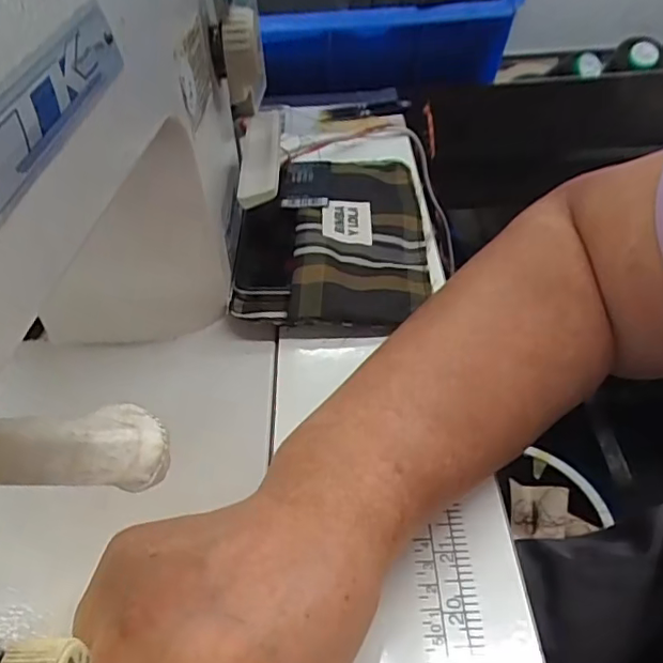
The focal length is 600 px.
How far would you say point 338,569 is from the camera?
196 millimetres

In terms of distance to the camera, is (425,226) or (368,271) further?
(425,226)

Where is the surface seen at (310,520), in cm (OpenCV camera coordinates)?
(-0.7, 6.5, 20.6)

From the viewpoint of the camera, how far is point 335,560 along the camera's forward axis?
19.7 cm

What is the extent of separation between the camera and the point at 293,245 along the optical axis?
0.390 meters

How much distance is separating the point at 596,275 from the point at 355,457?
158mm

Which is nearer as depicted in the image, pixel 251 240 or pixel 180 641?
pixel 180 641

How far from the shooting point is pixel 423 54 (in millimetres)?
524

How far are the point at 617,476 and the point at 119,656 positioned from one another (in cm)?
88.9

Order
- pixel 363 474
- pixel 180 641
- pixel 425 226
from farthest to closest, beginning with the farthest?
pixel 425 226 → pixel 363 474 → pixel 180 641

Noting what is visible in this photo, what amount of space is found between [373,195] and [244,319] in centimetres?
15.5

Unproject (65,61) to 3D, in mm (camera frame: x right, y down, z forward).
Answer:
(-75, -77, 169)

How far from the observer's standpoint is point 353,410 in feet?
0.792

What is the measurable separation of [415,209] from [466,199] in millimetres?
988

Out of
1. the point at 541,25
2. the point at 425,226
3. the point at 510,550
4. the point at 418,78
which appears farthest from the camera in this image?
the point at 541,25

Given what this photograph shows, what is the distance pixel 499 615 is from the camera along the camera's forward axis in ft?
0.772

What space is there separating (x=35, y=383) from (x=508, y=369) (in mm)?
266

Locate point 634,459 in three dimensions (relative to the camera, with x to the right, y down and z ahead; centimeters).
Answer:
(45.1, 19.0, 88.9)

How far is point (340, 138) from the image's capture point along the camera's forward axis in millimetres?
537

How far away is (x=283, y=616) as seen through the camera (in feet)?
0.584

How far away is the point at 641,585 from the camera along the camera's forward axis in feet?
1.281

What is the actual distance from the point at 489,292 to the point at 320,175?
22.5cm
